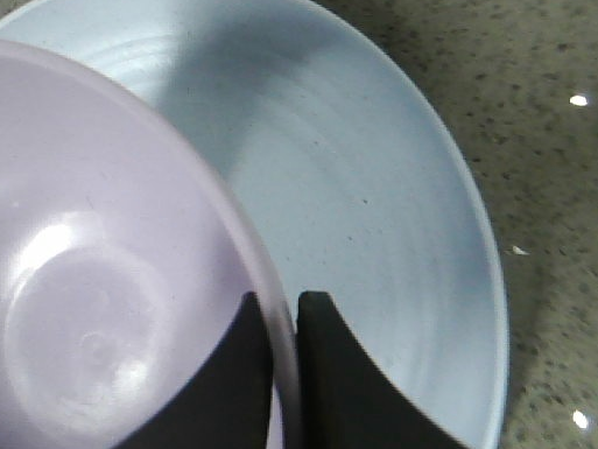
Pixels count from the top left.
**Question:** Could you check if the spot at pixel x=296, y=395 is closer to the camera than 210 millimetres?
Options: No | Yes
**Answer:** Yes

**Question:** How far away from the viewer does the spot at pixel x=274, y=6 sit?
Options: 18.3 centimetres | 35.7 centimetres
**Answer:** 18.3 centimetres

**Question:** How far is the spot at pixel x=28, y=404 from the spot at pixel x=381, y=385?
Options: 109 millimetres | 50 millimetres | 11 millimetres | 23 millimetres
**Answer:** 109 millimetres

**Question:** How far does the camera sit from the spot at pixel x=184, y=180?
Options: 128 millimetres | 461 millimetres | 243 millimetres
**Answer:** 128 millimetres

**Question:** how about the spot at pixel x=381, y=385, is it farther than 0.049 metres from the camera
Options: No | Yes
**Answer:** Yes

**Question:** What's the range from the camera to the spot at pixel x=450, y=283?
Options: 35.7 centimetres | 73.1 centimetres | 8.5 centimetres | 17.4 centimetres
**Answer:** 17.4 centimetres

